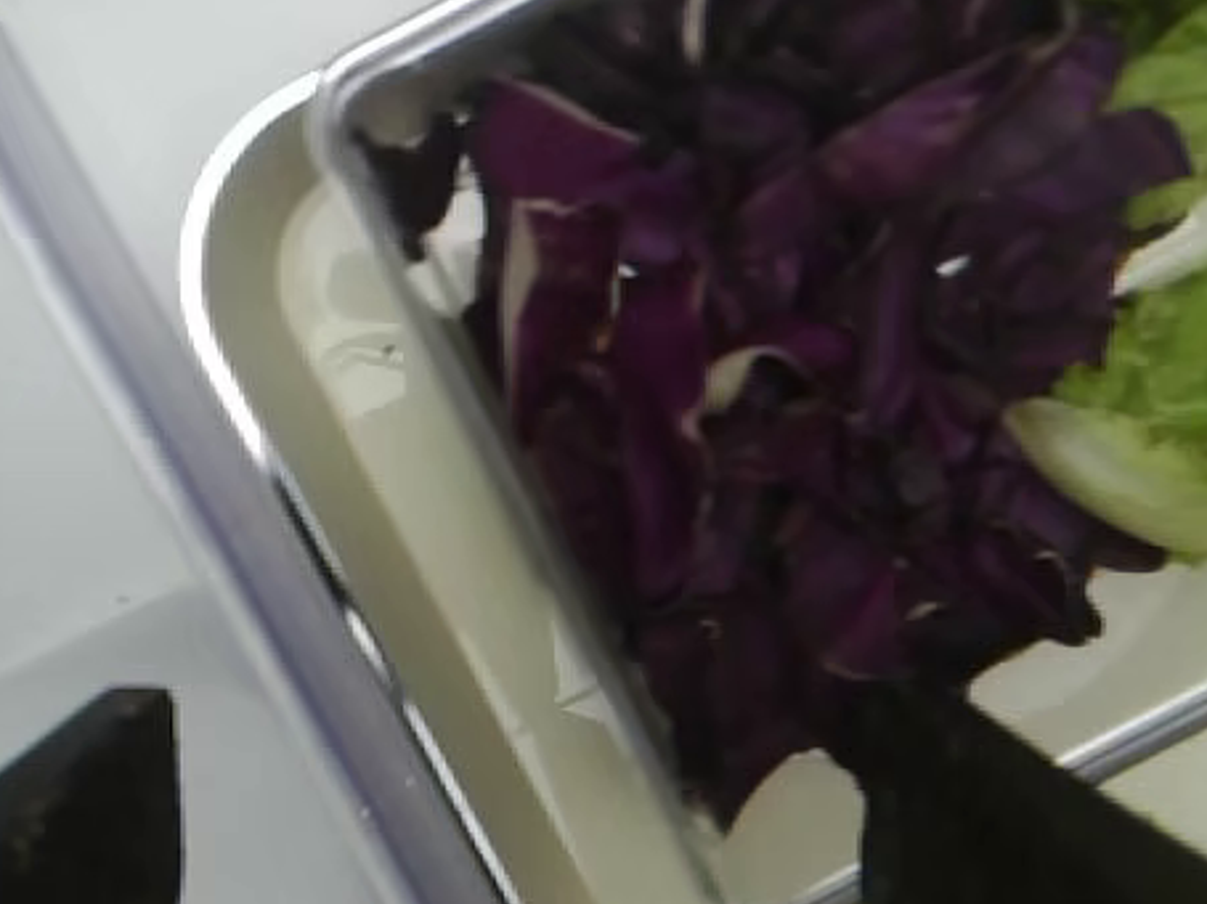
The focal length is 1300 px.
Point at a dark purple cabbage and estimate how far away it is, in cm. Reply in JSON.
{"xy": [810, 189], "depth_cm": 19.6}
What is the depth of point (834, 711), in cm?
20.4
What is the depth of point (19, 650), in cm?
22.4
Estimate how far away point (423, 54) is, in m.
0.178
